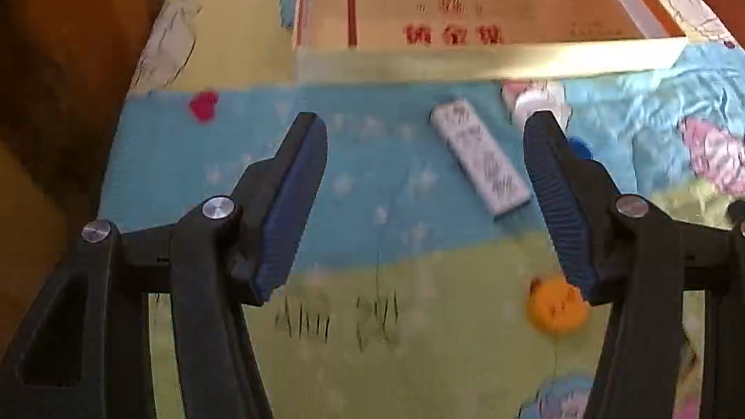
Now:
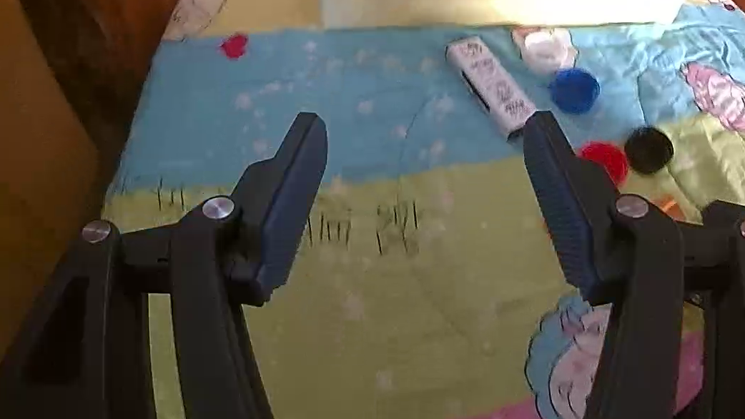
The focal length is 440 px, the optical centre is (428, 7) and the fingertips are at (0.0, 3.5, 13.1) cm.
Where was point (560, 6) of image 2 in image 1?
[554, 58]
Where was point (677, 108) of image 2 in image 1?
[672, 174]
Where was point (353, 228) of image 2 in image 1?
[332, 322]
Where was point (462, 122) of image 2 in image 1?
[446, 201]
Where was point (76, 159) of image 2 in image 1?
[44, 236]
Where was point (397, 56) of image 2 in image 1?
[377, 121]
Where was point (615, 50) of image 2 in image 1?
[611, 107]
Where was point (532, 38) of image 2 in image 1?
[523, 98]
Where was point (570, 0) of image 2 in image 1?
[566, 55]
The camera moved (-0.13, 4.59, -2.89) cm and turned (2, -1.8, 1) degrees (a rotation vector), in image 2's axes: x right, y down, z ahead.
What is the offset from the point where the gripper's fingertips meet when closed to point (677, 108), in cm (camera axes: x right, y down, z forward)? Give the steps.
Same point in image 1: (672, 174)
Lens distortion: too large to triangulate
Depth by eye ≈ 26.3 cm
Right of the camera ≈ 17.2 cm
Down from the camera ≈ 6.9 cm
Offset = (right, down, depth) − fingertips = (17.2, 6.9, 26.3) − (0.0, 3.5, 13.1) = (17.2, 3.4, 13.2) cm
Between the fingers? no
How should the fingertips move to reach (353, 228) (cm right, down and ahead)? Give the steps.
Same point in image 1: (332, 322)
Lens distortion: too large to triangulate
Depth by eye ≈ 18.4 cm
Right of the camera ≈ -3.5 cm
Down from the camera ≈ 10.2 cm
Offset = (right, down, depth) − fingertips = (-3.5, 10.2, 18.4) − (0.0, 3.5, 13.1) = (-3.5, 6.7, 5.3) cm
Between the fingers? no
